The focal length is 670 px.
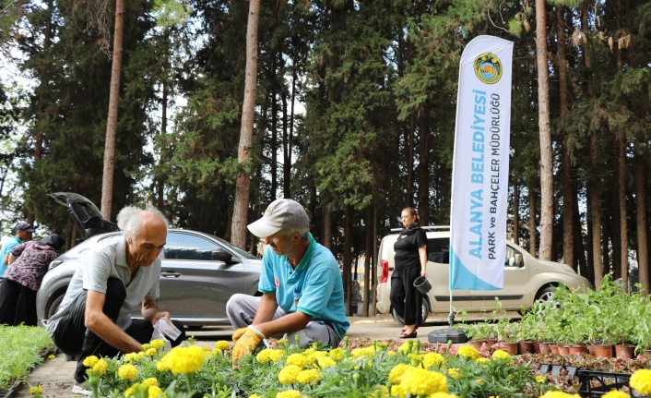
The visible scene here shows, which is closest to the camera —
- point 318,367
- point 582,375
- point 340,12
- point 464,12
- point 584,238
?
point 318,367

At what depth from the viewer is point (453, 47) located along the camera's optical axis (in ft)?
66.1

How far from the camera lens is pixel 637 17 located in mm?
19922

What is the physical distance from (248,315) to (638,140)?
17670mm

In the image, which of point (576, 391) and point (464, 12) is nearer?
point (576, 391)

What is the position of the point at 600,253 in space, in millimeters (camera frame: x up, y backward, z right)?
(-1712, -20938, 8663)

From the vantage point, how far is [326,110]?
73.5 ft

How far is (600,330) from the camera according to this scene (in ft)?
19.6

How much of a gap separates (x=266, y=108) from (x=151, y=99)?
192 inches

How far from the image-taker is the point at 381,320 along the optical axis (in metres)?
16.2

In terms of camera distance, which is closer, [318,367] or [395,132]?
[318,367]

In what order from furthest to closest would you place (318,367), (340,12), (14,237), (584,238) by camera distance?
(584,238)
(340,12)
(14,237)
(318,367)

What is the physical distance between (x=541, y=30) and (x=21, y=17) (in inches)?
511

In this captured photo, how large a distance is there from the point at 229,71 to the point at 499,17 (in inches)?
397

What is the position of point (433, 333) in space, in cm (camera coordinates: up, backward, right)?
(-165, -816, 133)

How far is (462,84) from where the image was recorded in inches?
372

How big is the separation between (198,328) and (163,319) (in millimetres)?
7149

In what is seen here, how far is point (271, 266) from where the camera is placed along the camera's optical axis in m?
4.45

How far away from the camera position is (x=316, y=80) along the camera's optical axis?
71.2 feet

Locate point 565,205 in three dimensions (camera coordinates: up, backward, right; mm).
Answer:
(-208, -21391, 7724)

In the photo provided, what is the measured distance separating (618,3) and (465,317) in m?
18.1

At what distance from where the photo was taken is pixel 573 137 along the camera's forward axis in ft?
64.0
